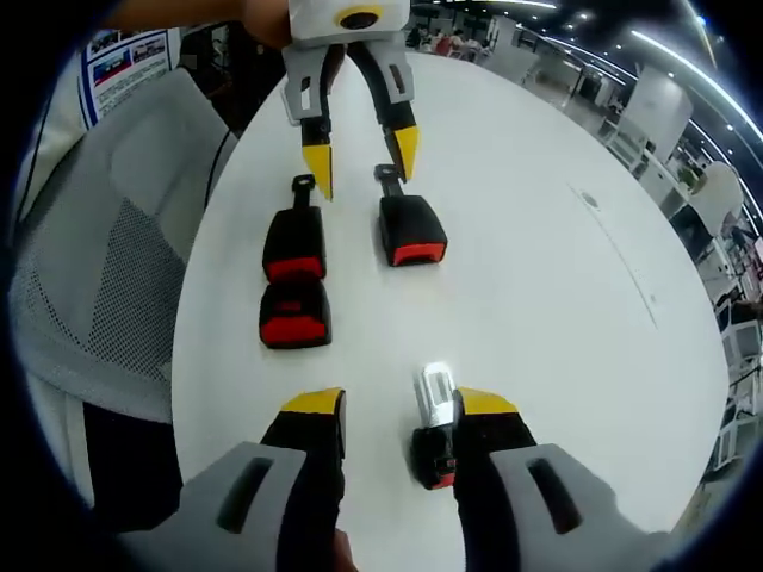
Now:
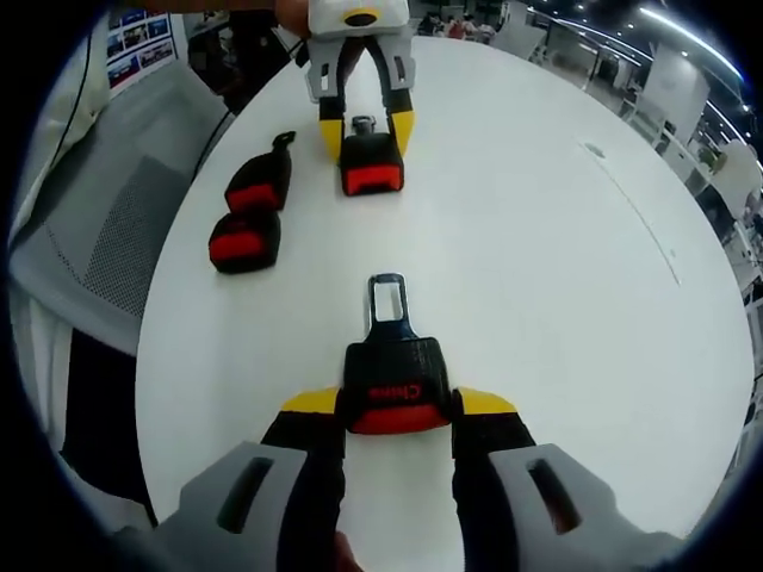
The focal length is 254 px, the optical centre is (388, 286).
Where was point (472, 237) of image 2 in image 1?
[498, 311]
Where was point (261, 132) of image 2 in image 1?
[271, 167]
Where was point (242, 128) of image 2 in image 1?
[246, 156]
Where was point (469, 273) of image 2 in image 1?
[498, 346]
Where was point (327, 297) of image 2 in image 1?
[387, 376]
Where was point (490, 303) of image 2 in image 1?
[514, 370]
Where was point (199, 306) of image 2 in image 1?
[248, 382]
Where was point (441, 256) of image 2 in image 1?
[476, 332]
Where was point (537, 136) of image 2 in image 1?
[540, 187]
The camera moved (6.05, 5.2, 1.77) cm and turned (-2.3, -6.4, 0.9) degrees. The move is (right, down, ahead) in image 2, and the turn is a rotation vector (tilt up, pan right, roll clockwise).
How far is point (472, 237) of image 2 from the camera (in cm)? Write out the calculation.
In image 1: (498, 311)
Lens distortion: too large to triangulate
Estimated depth ≈ 19.1 cm
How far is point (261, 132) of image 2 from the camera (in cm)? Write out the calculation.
In image 1: (271, 167)
Lens distortion: too large to triangulate
Estimated depth ≈ 30.2 cm
